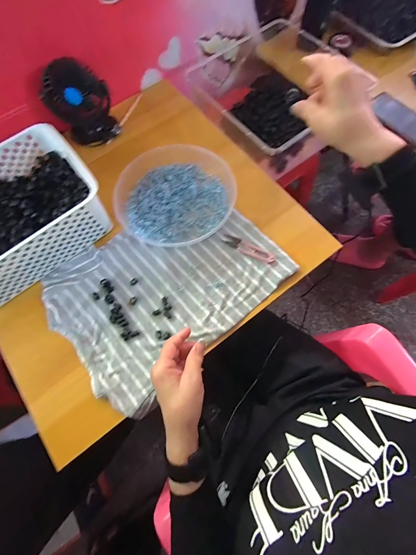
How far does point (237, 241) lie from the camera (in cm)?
48.2

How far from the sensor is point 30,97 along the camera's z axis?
0.55m

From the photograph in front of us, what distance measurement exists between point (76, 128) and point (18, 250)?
1.113 feet

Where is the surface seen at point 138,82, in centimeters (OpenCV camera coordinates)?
(-16.9, -47.6, 62.1)

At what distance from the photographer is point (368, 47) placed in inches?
26.42

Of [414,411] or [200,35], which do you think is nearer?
[414,411]

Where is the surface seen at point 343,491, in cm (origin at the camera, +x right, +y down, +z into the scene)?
(12.2, 19.2, 22.9)

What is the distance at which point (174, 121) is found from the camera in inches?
26.31

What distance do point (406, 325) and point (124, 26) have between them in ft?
4.02

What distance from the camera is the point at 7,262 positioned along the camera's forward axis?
384 millimetres

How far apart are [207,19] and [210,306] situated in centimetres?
67.8

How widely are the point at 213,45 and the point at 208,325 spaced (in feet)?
2.30

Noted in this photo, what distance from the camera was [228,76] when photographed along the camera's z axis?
2.481ft

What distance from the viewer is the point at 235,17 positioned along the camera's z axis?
2.105ft

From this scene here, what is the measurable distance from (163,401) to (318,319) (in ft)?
2.65

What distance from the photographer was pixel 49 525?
0.40 metres

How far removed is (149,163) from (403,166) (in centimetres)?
42.9

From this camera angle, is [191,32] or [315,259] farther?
[191,32]

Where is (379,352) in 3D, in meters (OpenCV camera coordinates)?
(0.300, 0.131, 0.446)

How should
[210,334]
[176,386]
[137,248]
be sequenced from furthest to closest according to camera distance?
[137,248], [210,334], [176,386]

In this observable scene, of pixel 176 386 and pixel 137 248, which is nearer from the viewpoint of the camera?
pixel 176 386

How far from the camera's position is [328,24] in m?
0.69

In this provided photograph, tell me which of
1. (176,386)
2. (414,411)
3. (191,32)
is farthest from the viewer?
(191,32)
